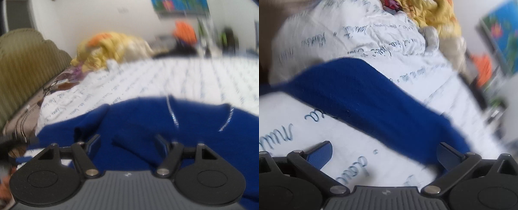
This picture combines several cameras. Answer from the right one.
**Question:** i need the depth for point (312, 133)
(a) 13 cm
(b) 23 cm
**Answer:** (a)

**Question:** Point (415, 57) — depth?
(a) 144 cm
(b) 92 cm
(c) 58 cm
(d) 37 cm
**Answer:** (d)

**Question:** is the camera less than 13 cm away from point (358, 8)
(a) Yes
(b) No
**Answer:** (b)

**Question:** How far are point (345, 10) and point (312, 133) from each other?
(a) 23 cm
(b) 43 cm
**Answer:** (a)

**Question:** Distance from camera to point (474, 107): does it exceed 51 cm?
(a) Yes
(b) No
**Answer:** (a)

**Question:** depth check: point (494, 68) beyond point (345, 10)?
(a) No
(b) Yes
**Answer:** (b)

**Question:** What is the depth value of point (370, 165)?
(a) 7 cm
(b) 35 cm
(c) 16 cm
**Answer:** (c)

